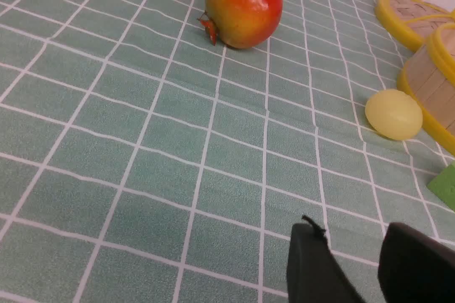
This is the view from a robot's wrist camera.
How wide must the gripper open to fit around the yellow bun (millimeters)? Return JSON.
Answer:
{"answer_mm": 54}
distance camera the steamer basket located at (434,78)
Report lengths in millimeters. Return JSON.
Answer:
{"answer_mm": 394}
